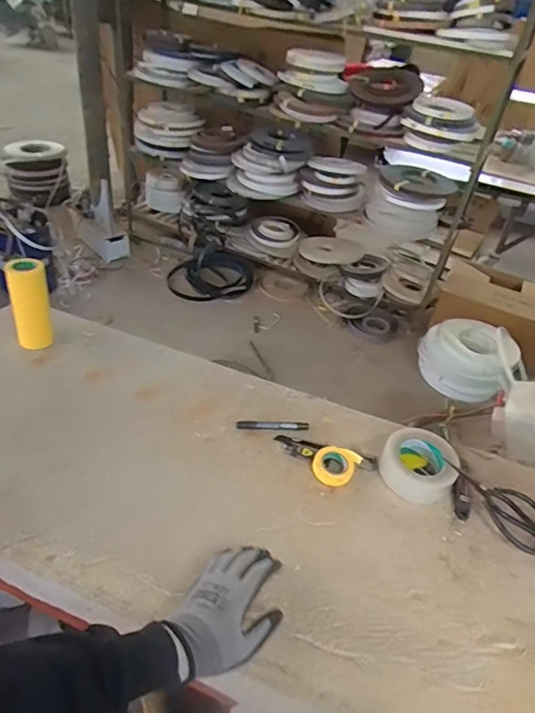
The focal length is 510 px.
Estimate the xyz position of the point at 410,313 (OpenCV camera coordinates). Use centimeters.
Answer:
(79.7, -24.1, 283.8)

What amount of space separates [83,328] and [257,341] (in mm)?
1572

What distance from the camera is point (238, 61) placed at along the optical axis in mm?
2526

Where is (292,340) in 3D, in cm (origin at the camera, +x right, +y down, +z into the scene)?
(13.4, -8.3, 274.6)

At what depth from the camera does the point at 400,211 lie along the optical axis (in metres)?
2.635

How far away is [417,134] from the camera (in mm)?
2365

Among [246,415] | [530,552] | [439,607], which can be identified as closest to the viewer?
[439,607]

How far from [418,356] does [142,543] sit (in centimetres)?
216.7

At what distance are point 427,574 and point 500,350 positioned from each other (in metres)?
1.947

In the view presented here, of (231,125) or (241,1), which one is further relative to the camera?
(231,125)

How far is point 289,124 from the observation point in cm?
251.2

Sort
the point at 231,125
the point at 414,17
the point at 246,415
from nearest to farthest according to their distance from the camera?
the point at 246,415 → the point at 414,17 → the point at 231,125

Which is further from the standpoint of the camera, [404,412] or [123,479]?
[404,412]

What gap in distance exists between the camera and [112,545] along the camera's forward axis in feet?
2.306

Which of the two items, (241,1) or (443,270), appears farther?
(443,270)

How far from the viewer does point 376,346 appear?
278.3 centimetres

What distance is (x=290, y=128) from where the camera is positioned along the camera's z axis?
2.538 metres

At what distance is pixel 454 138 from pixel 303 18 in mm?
864

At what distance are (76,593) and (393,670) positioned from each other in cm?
41.1

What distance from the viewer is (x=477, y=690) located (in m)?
0.604

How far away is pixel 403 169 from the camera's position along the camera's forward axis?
2.558m

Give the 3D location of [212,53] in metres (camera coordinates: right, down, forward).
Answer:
(-0.267, -1.466, 2.467)

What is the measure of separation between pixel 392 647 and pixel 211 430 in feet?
1.452
